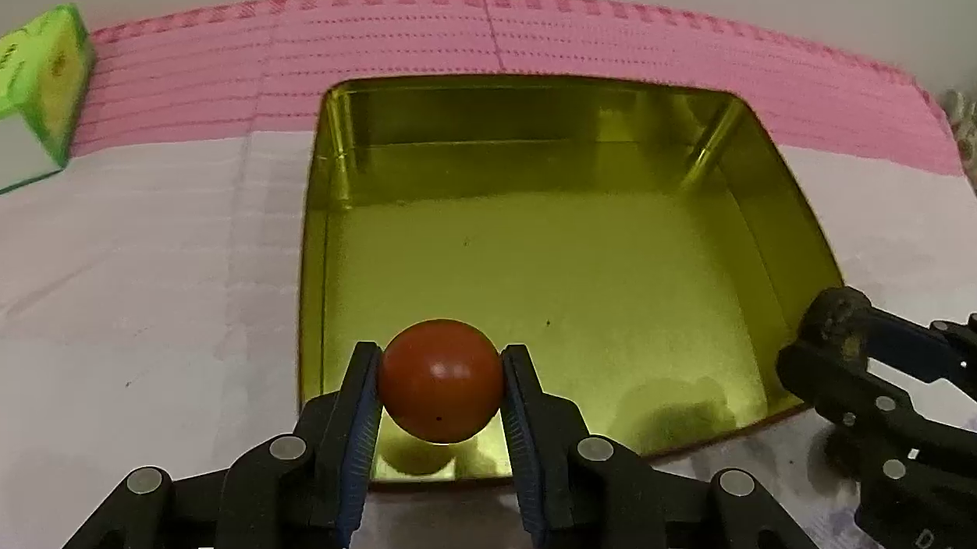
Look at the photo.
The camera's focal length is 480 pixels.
[request] To pick up the small red tomato at column 442, row 385, how wide is it across? (Unit: centimetres) No need to be exact. Number only.
[reply] 3
[request] How far back from the lens is the small red tomato at column 442, row 385? (Unit: centimetres) No need to be exact. Number only.
[reply] 10
